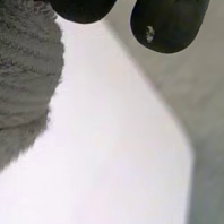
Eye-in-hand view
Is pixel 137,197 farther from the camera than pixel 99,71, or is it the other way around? pixel 99,71
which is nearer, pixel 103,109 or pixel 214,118 pixel 103,109
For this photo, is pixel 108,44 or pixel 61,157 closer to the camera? pixel 61,157
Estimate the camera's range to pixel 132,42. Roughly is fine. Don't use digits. sixty-eight centimetres
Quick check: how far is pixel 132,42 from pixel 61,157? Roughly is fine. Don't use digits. thirty-four centimetres
